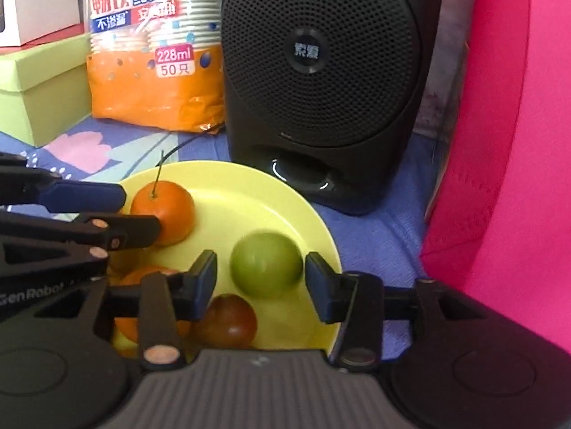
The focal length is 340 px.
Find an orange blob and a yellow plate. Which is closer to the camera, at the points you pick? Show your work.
Orange blob: pixel (164, 199), depth ≈ 19.6 cm
Yellow plate: pixel (237, 199), depth ≈ 22.9 cm
Depths: 19.6 < 22.9
Answer: orange blob
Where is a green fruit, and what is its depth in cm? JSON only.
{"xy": [264, 273], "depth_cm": 16.1}
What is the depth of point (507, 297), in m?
0.11
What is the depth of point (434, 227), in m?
0.18
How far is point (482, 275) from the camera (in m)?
0.11
